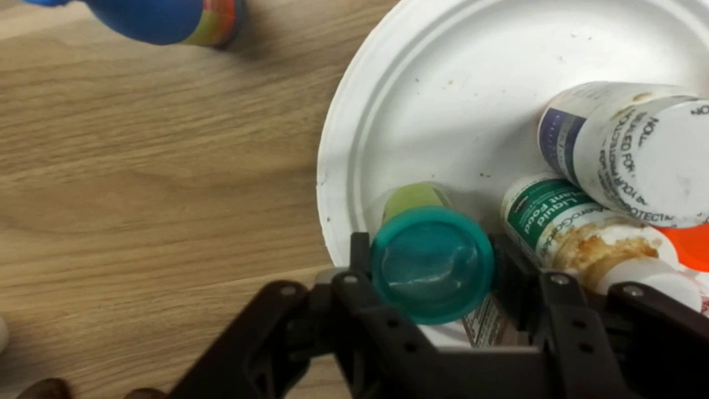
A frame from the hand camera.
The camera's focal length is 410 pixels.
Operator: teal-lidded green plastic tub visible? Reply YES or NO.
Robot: YES
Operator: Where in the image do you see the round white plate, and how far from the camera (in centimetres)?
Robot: (460,111), 20.1 cm
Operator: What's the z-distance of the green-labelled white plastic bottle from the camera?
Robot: 14.0 cm
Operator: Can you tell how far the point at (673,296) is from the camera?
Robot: 12.2 cm
